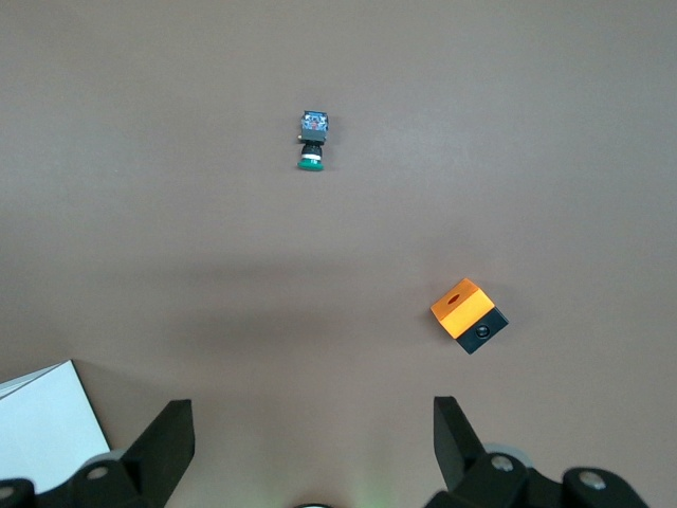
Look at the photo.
1. What's the camera depth reading for the orange cube at (x=469, y=316)?
55.8 centimetres
2. The surface at (x=540, y=287) and the orange cube at (x=469, y=316): distance?
15.1 centimetres
3. Need depth of the green-capped switch at (x=312, y=142) from the camera.
58.5 centimetres
4. Which is at less depth: the surface at (x=326, y=47) or the surface at (x=166, y=466)?
the surface at (x=166, y=466)
5. How far are the green-capped switch at (x=312, y=142) and the surface at (x=203, y=196) from each other?
18.6 centimetres
6. how far away is the surface at (x=203, y=196) from the camera in this shot
62.0 centimetres
7. Tell me how far into the scene the surface at (x=561, y=141) sits, measured from the camera.
59.1 centimetres
8. From the camera, how far is the surface at (x=416, y=179)?
60.6 centimetres
